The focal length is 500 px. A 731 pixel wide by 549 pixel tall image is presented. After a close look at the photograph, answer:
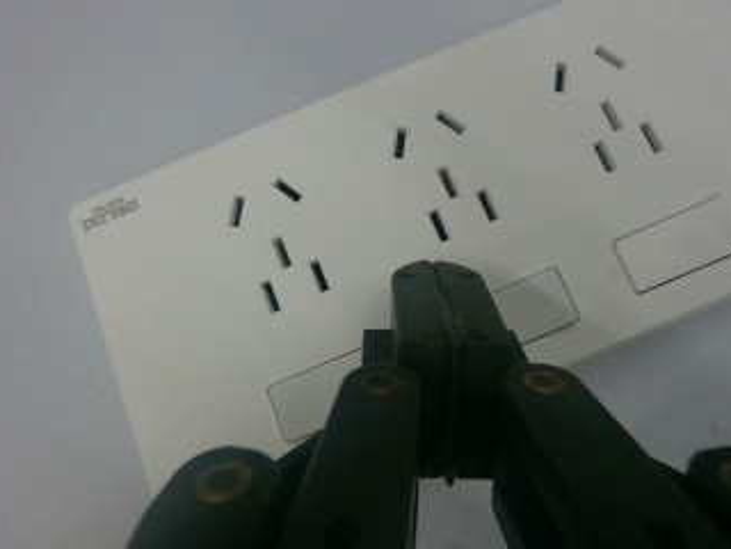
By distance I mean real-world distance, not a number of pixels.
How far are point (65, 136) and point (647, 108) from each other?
0.171 m

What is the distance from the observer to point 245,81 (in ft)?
0.521

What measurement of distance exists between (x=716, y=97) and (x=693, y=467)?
4.09 inches

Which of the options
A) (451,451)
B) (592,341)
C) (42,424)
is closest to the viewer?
(451,451)

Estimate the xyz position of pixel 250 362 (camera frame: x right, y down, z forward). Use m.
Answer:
(-0.027, 0.021, 0.120)

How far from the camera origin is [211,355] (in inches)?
4.76

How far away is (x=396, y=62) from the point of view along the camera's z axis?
15.5 centimetres

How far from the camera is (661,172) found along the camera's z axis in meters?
0.118

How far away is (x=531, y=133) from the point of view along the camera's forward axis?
0.122 metres

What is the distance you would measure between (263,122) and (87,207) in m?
0.056

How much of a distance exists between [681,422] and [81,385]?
170mm

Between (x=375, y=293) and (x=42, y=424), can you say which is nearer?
(x=375, y=293)

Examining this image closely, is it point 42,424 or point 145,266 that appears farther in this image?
point 42,424

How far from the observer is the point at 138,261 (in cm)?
12.7

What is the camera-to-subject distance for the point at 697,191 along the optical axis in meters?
0.116

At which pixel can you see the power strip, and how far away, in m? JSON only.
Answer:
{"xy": [362, 172], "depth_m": 0.125}

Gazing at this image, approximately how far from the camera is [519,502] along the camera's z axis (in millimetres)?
67

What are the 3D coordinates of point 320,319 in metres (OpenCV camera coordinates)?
(-0.011, 0.011, 0.120)
